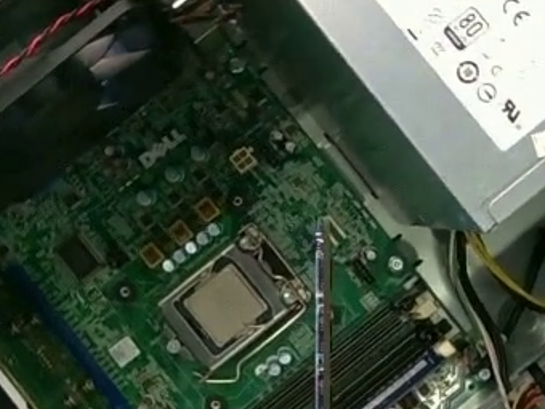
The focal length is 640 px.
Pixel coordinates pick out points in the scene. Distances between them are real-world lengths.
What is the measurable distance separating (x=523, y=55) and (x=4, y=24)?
153 millimetres

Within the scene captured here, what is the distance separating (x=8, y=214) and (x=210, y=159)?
109mm

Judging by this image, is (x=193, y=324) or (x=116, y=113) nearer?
(x=116, y=113)

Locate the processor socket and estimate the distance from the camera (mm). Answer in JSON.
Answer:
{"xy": [220, 303], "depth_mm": 324}

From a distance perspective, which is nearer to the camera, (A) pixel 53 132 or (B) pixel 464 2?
(B) pixel 464 2

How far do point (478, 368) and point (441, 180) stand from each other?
0.171 meters

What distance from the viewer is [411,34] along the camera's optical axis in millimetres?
188

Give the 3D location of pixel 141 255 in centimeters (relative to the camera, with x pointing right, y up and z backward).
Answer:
(-6.6, -2.6, -32.3)

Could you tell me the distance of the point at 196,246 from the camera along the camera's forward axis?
0.328 meters

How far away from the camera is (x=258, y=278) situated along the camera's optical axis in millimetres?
325

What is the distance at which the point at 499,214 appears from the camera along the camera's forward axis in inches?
7.35

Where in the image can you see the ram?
[319,324]

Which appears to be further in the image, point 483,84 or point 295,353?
point 295,353

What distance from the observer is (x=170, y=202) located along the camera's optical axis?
33.1 centimetres

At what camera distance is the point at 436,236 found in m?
0.337

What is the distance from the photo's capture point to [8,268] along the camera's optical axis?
1.061 feet

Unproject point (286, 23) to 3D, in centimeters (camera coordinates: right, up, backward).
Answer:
(0.5, 6.4, -22.6)

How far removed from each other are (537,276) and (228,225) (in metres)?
0.166

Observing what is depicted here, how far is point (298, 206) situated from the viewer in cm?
32.9
